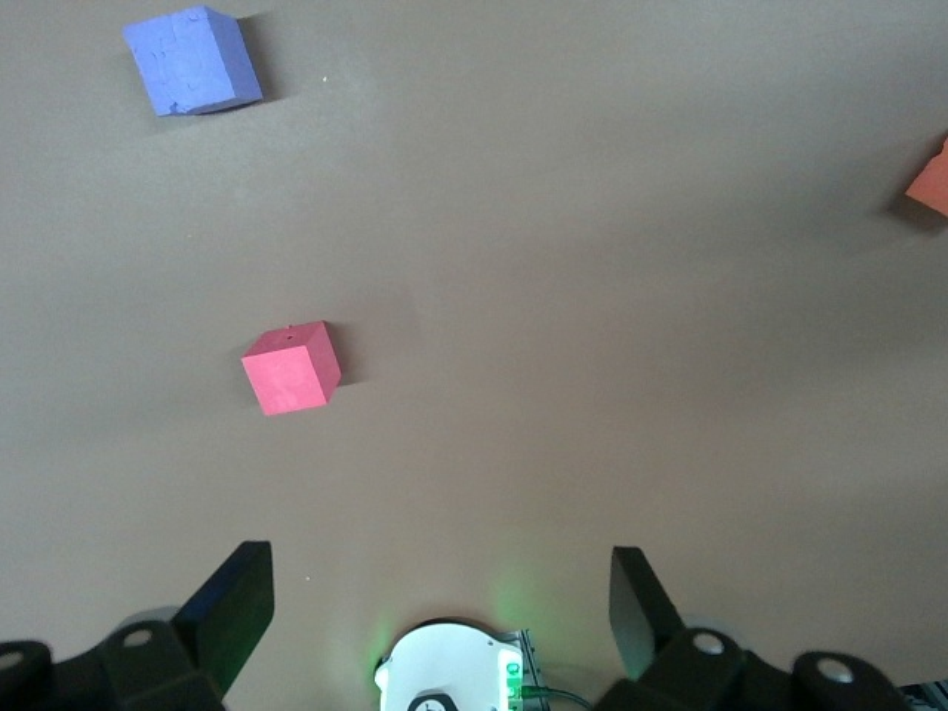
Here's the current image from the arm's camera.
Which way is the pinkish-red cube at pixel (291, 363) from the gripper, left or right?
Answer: Left.
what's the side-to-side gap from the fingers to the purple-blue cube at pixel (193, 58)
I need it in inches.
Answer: Best guess: 7.5 inches to the left.
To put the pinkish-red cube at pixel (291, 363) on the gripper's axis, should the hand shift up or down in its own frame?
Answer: Shift up.
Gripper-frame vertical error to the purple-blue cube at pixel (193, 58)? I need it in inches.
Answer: Go 10.0 inches up.
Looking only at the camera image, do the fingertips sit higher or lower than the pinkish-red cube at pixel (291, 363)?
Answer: The fingertips are lower in the camera image.
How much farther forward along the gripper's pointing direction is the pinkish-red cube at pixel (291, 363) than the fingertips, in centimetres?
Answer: That'd be 33.5 centimetres.
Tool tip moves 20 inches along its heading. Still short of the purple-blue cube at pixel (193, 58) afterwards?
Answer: no
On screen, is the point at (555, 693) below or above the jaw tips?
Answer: In the picture, the point at (555, 693) is below the jaw tips.
